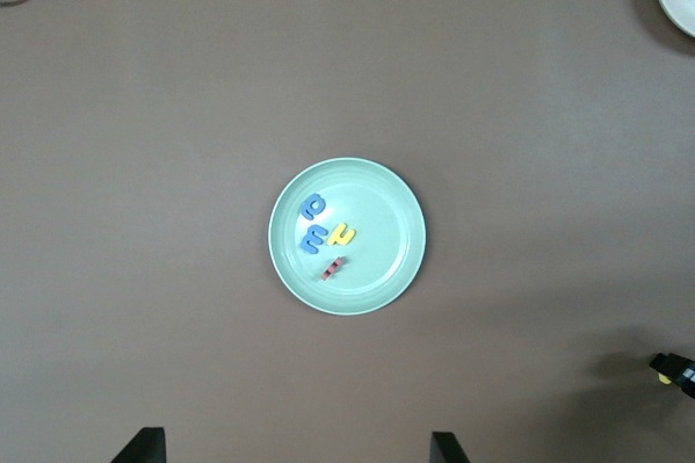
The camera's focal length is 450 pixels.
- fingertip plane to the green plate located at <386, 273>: 42.9 centimetres.
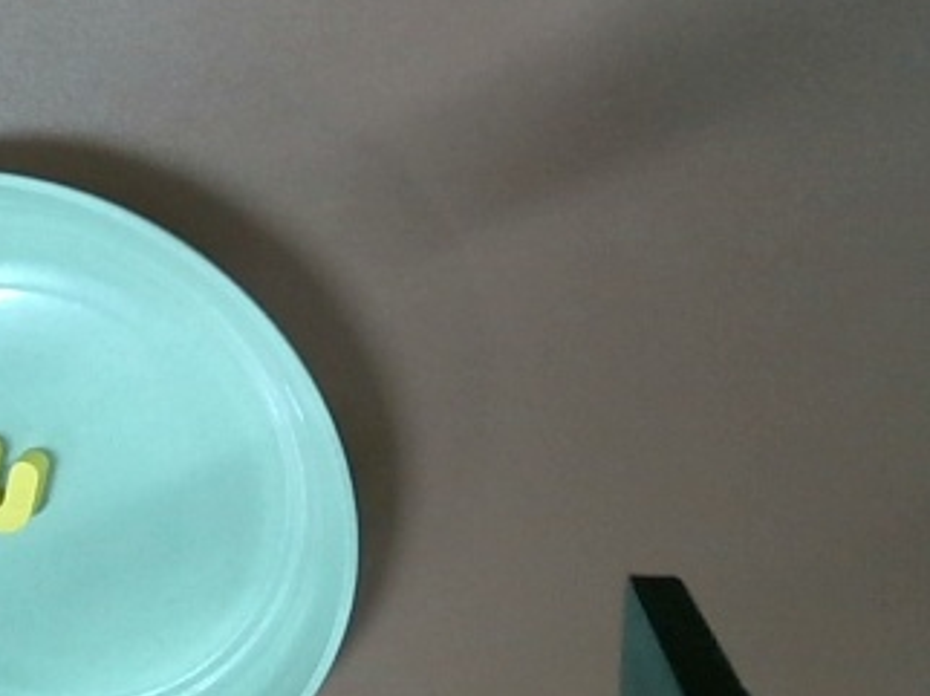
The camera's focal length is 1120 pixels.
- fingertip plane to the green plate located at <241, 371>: 14.3 centimetres.
